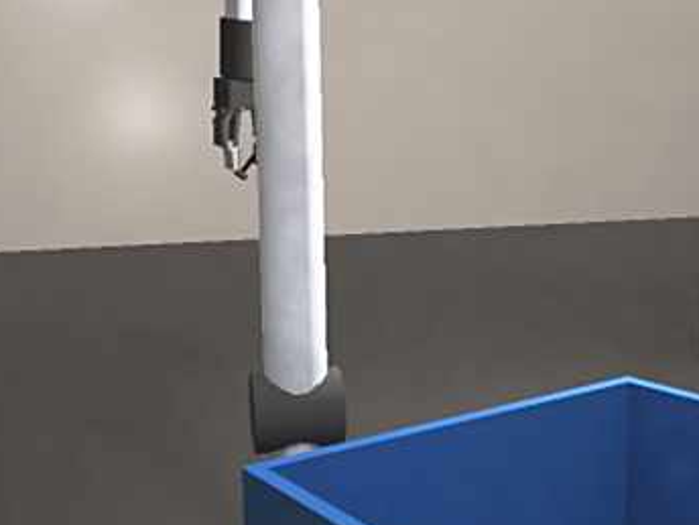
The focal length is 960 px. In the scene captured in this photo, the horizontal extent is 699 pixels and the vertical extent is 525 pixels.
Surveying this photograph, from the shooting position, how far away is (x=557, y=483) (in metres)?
0.83

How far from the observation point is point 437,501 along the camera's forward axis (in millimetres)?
757

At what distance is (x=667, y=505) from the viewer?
2.762ft

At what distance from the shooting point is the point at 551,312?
2110mm

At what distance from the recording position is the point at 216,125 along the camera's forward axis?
1.23 meters

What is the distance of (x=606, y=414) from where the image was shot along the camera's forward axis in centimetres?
85.6

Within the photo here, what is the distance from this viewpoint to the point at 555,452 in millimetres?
825

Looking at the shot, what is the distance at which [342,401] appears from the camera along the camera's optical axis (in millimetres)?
802

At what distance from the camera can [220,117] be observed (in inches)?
48.10

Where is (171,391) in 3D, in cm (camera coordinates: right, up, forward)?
(-27.9, -20.4, 152.8)
